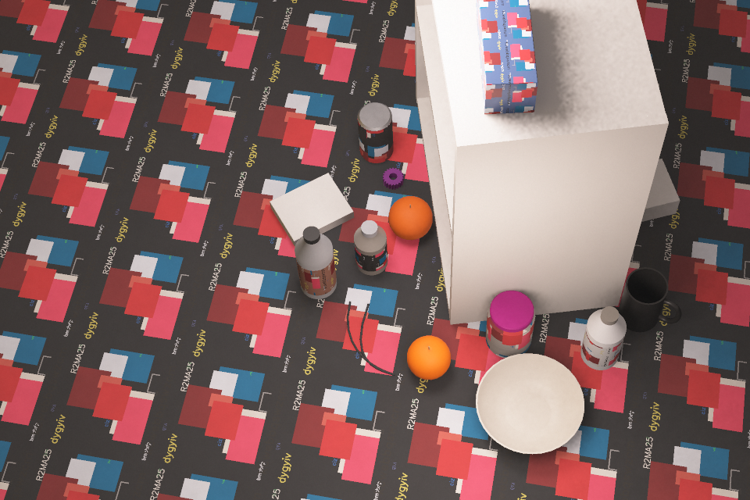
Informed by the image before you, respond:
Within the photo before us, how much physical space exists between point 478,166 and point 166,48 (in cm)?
103.1

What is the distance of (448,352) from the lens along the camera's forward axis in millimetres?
2402

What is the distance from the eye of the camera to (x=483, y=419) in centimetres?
236.1

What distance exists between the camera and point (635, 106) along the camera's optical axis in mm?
1995

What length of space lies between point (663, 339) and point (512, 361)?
0.946 feet

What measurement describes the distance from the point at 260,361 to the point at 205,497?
27.0 centimetres

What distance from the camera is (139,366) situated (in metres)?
2.470

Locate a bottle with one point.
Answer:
[370,248]

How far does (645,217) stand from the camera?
2570 mm

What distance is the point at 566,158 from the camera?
2.031m

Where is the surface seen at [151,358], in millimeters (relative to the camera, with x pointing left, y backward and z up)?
(409, -2477, -198)

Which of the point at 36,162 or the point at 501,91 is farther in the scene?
the point at 36,162

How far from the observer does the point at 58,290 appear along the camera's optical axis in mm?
2552

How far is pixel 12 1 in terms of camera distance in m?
2.894

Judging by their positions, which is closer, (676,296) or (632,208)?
(632,208)

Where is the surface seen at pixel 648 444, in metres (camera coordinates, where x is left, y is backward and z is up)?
(-0.476, -2.366, -0.340)

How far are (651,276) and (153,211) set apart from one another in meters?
0.955

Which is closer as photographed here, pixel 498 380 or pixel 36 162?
pixel 498 380
